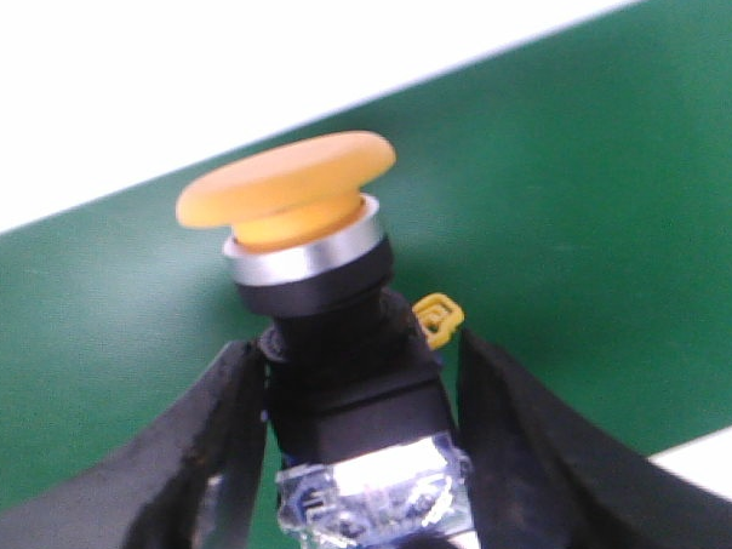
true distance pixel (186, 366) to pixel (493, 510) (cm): 12.6
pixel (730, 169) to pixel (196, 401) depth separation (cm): 10.0
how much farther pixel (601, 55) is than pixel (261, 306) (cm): 7.5
